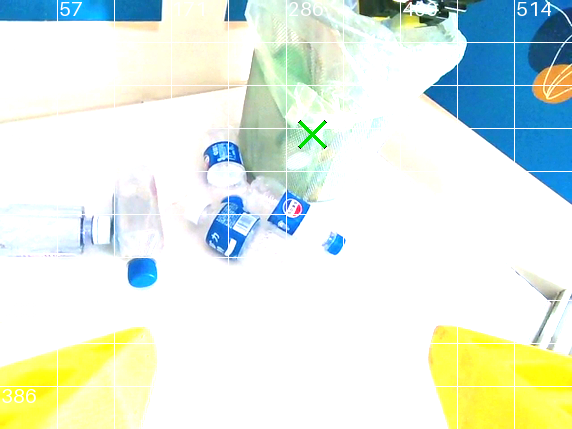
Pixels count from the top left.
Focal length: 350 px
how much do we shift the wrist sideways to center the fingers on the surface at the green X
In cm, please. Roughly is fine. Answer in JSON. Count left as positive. {"left_cm": -3}
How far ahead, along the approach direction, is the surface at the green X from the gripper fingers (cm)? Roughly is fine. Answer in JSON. {"value_cm": 38}
